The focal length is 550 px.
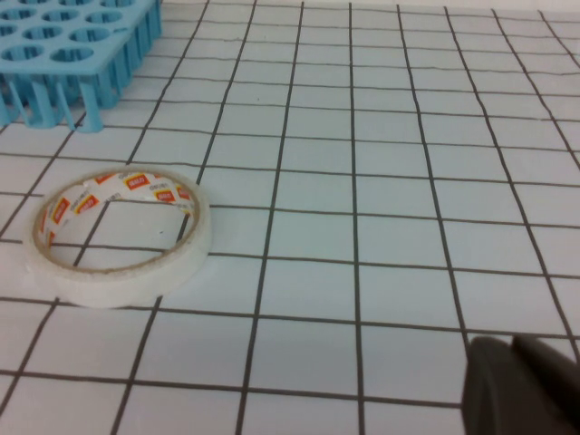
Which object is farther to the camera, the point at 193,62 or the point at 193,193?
the point at 193,62

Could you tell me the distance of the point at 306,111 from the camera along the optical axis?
0.41m

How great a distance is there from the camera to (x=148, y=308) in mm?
263

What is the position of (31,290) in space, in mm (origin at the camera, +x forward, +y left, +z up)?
(270, 123, -33)

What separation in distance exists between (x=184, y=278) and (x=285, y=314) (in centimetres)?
5.5

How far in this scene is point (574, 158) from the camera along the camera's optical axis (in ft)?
1.21

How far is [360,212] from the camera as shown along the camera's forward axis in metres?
0.32

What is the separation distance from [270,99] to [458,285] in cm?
21.4

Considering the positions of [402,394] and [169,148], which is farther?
[169,148]

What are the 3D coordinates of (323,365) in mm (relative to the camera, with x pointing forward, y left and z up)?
(242, -18, -63)

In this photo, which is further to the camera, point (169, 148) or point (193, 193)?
point (169, 148)

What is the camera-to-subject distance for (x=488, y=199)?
0.33 m

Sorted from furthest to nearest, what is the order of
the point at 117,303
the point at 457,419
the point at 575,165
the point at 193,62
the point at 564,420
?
1. the point at 193,62
2. the point at 575,165
3. the point at 117,303
4. the point at 457,419
5. the point at 564,420

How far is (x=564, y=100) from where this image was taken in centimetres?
43.0

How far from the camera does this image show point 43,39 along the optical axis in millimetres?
373

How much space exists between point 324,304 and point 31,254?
144 millimetres

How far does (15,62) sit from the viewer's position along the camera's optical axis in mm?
350

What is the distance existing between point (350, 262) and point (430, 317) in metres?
0.05

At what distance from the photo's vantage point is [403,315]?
264 mm

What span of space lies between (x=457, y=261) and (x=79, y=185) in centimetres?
21.1

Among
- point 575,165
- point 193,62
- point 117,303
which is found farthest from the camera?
point 193,62

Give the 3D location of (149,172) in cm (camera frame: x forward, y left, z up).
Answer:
(31.8, 7.7, 2.9)

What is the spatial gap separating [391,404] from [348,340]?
0.116ft
